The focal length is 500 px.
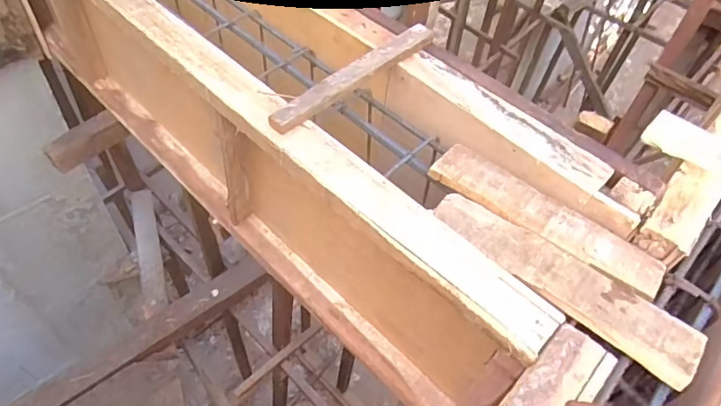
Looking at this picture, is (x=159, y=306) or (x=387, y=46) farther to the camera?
(x=159, y=306)

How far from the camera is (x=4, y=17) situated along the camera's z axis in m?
1.249

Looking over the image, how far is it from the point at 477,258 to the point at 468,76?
0.339 meters

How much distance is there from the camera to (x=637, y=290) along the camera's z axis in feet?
2.043

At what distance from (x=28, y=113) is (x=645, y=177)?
157.9 cm

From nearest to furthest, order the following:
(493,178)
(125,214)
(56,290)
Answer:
1. (493,178)
2. (56,290)
3. (125,214)

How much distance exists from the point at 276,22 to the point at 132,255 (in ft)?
5.046

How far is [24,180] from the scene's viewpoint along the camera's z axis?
1589 mm

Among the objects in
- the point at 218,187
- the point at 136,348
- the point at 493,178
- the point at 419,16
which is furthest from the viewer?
the point at 136,348

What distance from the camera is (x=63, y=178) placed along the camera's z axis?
1719mm

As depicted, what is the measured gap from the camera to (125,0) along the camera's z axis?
86.9 cm

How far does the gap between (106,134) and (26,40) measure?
0.353m

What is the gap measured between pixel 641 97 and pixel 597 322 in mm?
1376

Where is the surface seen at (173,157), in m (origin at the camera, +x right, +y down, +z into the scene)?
(-0.420, -0.101, 1.129)

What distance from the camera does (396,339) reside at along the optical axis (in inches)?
35.42

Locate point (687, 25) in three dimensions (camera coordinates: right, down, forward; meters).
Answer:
(0.955, -0.518, 1.468)

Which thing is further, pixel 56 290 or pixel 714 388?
pixel 56 290

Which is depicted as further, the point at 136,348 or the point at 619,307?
the point at 136,348

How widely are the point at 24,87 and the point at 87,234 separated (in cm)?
70.1

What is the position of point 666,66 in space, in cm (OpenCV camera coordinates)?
(94.5, -42.3, 155.2)

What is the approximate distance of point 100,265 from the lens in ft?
6.792

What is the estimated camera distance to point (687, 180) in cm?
71.9

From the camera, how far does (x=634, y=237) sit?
2.233ft
